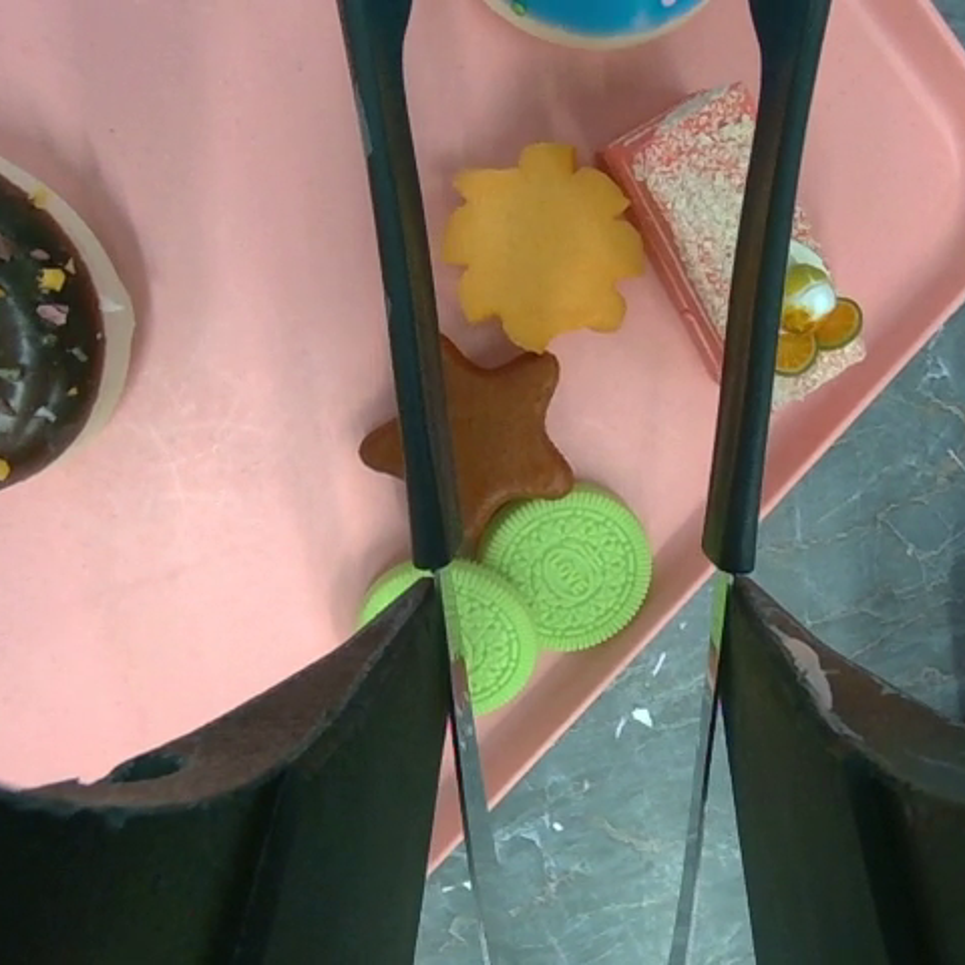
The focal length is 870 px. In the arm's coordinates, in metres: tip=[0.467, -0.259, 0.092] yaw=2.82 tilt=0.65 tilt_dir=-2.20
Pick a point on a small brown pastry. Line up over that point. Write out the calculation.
Small brown pastry: at (513, 467)
Where the gripper would land: (528, 498)
Error right in the image ≈ -0.003 m
Error up in the image ≈ 0.009 m
Image right, in the arm's axes = (cos(yaw), sin(yaw)) = (cos(2.82), sin(2.82)) = (-0.949, 0.316)
Image up, in the arm's axes = (-sin(yaw), cos(yaw)) = (-0.316, -0.949)
Move = error right × image right + error up × image up = -0.003 × (-0.949, 0.316) + 0.009 × (-0.316, -0.949) = (0.000, -0.009) m
Goal = tip + move = (0.467, -0.259) + (0.000, -0.009) = (0.467, -0.268) m
Distance to move = √(0.000² + (-0.009)²) = 0.009 m
Already lined up (within 0.02 m)? 0.009 < 0.02, so yes
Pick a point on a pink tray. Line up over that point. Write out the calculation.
Pink tray: at (15, 632)
Where the gripper would land: (528, 498)
Error right in the image ≈ -0.119 m
Error up in the image ≈ -0.028 m
Image right, in the arm's axes = (cos(yaw), sin(yaw)) = (cos(2.82), sin(2.82)) = (-0.949, 0.316)
Image up, in the arm's axes = (-sin(yaw), cos(yaw)) = (-0.316, -0.949)
Move = error right × image right + error up × image up = -0.119 × (-0.949, 0.316) + (-0.028) × (-0.316, -0.949) = (0.122, -0.011) m
Goal = tip + move = (0.467, -0.259) + (0.122, -0.011) = (0.589, -0.270) m
Distance to move = √(0.122² + (-0.011)²) = 0.122 m
Already lined up (within 0.02 m)? 0.122 ≥ 0.02, so no
